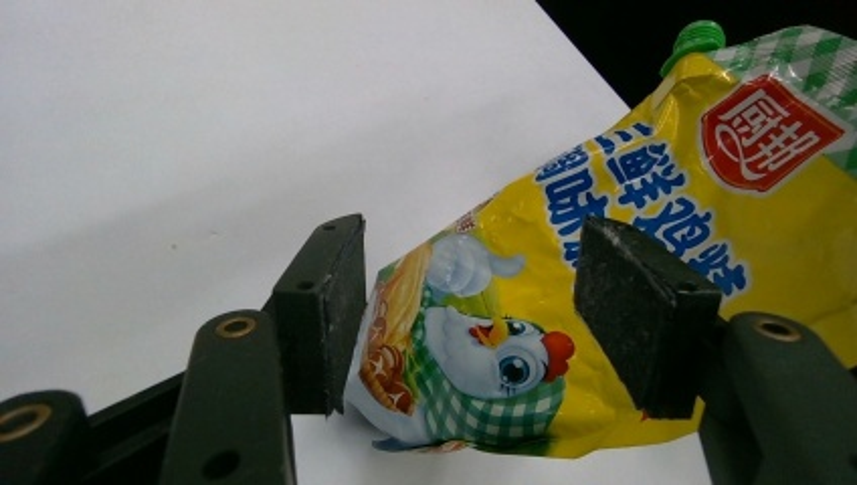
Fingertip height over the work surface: 12.4 cm
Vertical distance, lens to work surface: 20.2 cm
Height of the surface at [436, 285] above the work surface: 7.2 cm
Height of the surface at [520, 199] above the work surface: 10.5 cm
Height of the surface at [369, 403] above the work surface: 3.3 cm
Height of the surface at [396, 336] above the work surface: 5.4 cm
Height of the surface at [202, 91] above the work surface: 0.0 cm
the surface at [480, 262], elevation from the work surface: 8.7 cm
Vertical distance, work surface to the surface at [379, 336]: 4.6 cm
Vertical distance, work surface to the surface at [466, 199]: 0.0 cm
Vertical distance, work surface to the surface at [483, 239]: 9.0 cm
